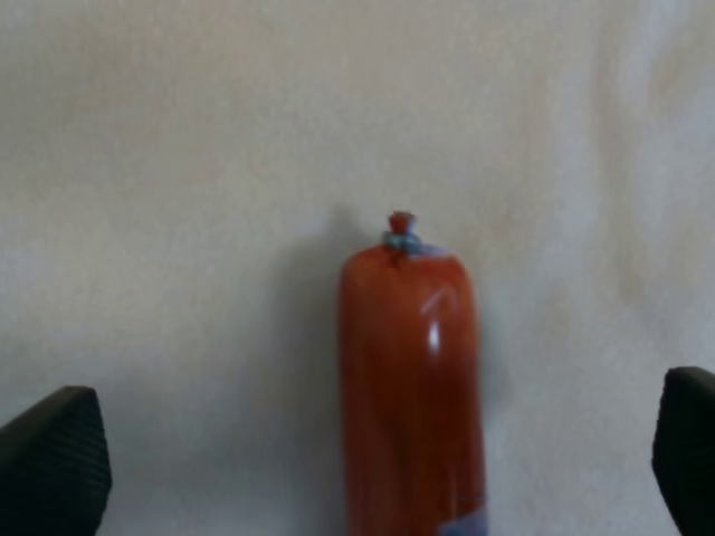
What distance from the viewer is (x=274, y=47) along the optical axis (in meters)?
0.150

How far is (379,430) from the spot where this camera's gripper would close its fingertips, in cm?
1.6

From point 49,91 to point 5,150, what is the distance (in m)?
0.016

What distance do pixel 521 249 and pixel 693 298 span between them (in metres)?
0.042

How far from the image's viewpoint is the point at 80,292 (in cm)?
15.0

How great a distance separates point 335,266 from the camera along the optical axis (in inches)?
6.03

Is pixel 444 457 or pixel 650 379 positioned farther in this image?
pixel 650 379

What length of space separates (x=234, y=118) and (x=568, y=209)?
0.255 ft

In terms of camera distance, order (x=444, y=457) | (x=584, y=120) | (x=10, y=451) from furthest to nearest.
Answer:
(x=584, y=120) → (x=444, y=457) → (x=10, y=451)

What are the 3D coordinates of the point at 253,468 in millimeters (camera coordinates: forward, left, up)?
(155, 24, -45)

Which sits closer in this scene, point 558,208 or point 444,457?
point 444,457

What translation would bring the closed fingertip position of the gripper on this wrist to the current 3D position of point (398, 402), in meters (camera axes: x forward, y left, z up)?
(0.013, -0.004, 0.002)

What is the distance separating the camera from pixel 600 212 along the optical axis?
15.7 centimetres

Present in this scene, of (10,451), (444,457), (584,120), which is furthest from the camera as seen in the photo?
(584,120)

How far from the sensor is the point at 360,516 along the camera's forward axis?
0.468ft

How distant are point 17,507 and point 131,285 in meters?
0.065

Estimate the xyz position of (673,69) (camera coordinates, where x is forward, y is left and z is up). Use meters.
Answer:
(0.156, -0.071, 0.045)

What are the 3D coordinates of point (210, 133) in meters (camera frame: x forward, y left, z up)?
(0.150, 0.033, 0.030)

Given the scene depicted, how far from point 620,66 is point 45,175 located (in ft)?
0.424

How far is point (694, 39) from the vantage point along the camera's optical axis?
0.156 m

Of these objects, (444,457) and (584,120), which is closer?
(444,457)

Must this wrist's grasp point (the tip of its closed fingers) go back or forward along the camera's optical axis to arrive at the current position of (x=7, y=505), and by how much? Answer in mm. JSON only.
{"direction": "back", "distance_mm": 30}

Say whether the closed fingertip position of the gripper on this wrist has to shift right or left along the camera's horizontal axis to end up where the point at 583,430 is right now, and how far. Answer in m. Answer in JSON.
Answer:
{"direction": "right", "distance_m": 0.048}

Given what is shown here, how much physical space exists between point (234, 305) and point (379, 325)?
37mm

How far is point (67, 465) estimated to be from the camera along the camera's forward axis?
10.6 centimetres

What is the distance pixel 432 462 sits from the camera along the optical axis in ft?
0.439

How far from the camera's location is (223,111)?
150 millimetres
